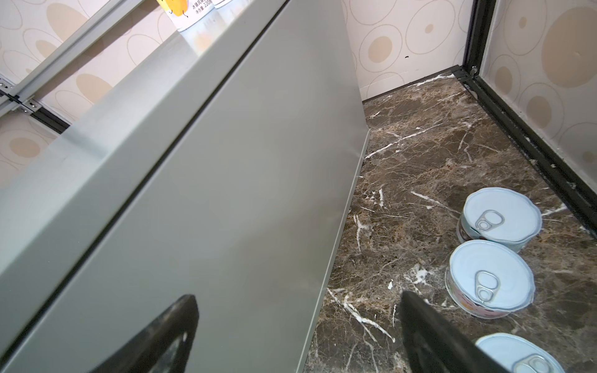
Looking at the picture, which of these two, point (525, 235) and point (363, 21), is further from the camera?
point (363, 21)

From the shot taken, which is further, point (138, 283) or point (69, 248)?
point (138, 283)

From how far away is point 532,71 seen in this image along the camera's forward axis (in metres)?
0.392

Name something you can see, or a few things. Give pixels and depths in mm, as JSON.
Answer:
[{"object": "counter", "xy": [161, 161], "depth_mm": 129}]

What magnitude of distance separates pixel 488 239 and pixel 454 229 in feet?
0.241

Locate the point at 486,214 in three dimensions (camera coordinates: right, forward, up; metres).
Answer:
(0.248, 0.275, -0.037)

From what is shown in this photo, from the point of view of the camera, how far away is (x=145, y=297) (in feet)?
0.416

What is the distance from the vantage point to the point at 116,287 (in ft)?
0.375

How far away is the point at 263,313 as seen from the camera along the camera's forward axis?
0.746 ft

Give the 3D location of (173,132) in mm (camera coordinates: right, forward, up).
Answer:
(-78, 131, 31)

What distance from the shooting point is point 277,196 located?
229mm

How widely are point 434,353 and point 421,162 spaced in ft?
1.361

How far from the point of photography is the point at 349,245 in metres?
0.392

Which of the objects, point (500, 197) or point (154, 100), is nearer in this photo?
point (154, 100)

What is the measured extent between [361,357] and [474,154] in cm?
37.9

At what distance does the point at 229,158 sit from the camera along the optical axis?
17.1 cm

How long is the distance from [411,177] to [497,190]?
0.457 feet

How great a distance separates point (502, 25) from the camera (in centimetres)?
43.6
